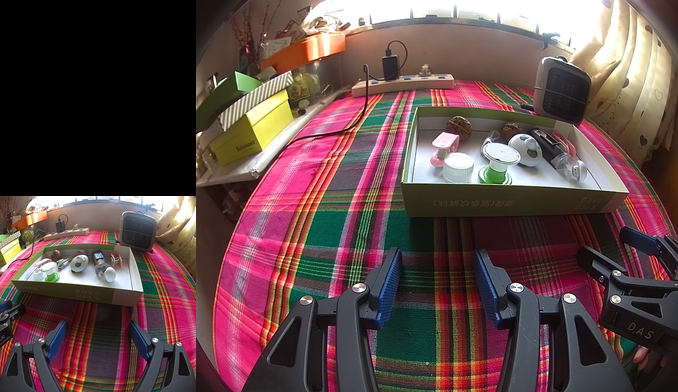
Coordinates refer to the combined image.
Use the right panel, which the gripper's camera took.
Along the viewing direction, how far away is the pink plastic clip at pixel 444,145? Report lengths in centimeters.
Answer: 16.6 centimeters
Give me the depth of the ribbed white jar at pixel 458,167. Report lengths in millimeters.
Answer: 154 millimeters
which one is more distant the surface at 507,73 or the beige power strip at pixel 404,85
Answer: the surface at 507,73
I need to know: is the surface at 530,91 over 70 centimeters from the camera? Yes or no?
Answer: no
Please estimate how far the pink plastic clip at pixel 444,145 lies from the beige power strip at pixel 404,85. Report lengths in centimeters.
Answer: 31.9 centimeters
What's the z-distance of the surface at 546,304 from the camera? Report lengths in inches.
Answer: 2.6 inches
